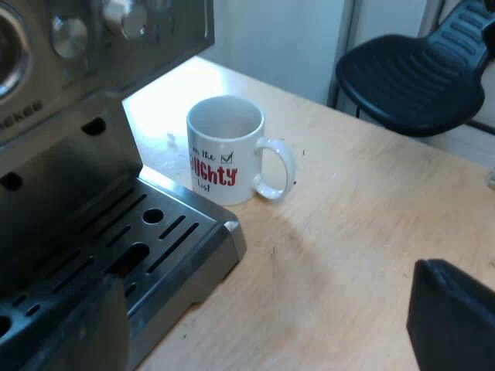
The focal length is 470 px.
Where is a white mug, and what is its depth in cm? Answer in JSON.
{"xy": [225, 150], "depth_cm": 45.9}
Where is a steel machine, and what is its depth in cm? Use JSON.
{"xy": [69, 178], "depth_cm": 40.1}
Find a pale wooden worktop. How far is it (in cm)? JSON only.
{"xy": [349, 255], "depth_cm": 47.7}
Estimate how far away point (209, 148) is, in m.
0.460
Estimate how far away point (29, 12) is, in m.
0.198
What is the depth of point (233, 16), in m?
1.453
